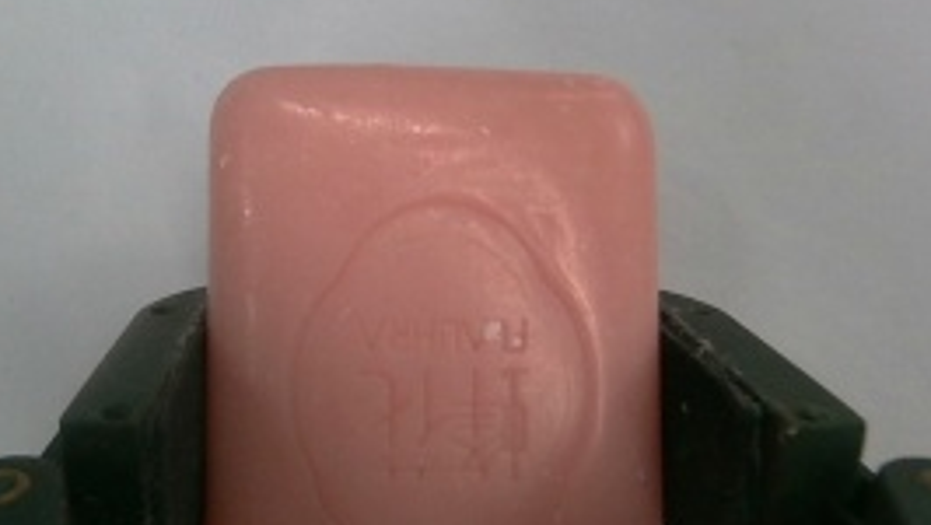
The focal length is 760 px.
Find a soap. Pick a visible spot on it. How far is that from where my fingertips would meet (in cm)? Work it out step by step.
Where the fingertips would meet: at (422, 351), depth ≈ 11.2 cm
Soap: at (432, 502), depth ≈ 8.0 cm
Forward = object depth - fingertip depth = 8.0 - 11.2 = -3.2 cm
Right of the fingertips ≈ -0.2 cm
Down from the fingertips ≈ 1.4 cm
Distance = √(forward² + right² + down²) = √((-3.2)² + (-0.2)² + 1.4²) = 3.5 cm
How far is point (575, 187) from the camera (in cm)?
8.3
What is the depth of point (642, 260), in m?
0.08
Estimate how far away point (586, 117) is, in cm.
8.3
